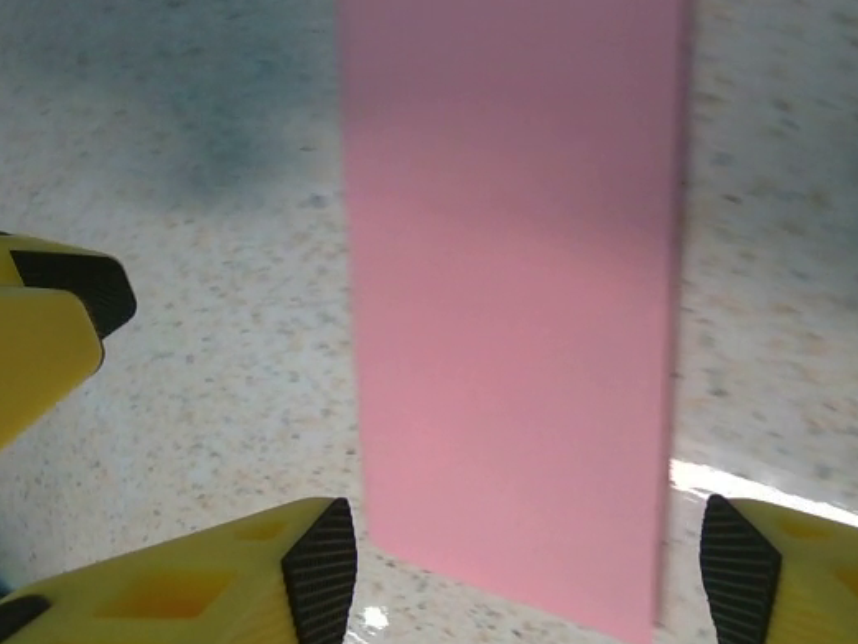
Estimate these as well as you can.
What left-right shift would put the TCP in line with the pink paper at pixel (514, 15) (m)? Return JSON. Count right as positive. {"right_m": -0.003}
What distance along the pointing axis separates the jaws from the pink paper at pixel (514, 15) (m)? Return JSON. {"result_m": 0.098}
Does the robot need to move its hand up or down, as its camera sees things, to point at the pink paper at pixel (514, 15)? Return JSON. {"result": "up"}
